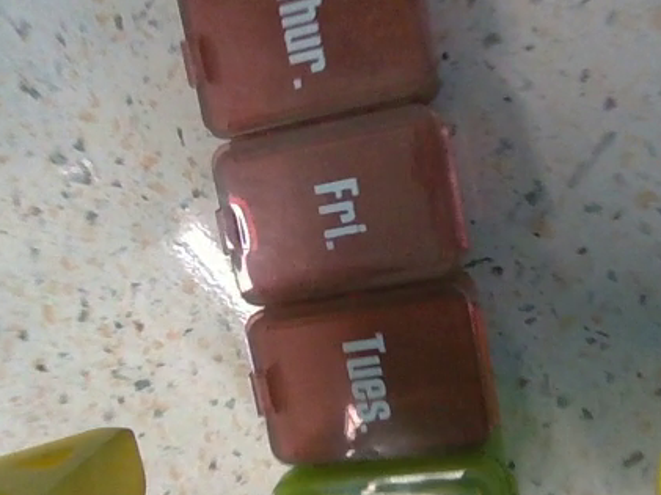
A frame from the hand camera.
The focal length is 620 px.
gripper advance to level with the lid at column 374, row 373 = 1.3 cm.
